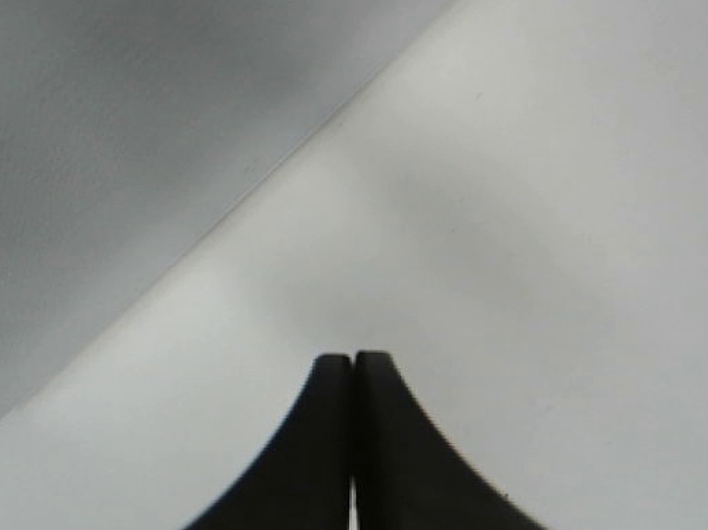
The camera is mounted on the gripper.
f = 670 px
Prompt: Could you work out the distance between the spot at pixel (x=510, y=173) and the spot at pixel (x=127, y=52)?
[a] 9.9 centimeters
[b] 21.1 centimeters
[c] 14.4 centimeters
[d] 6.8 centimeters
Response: b

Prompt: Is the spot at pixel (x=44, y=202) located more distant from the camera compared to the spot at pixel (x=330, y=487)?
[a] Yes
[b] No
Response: a

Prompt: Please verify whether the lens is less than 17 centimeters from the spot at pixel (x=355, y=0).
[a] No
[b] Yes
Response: a

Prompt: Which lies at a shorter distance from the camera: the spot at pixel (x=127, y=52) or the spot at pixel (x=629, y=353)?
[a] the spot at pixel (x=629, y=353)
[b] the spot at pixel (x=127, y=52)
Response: b

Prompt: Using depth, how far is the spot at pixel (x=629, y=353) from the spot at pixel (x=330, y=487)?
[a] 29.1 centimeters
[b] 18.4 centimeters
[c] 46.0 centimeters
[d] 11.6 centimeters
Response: a

